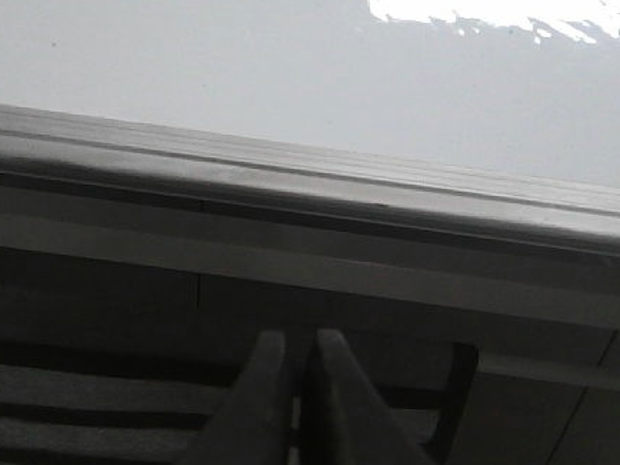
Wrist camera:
The spot at (156, 198) is how far from the spot at (220, 193)? I need it in m.
It's about 0.024 m.
Please compare the spot at (150, 155) and the spot at (373, 404) and say which is nearer to the camera.
The spot at (373, 404).
Could you estimate how far the spot at (455, 5) is from the camera? I need it in m.
I'd say 0.247 m.
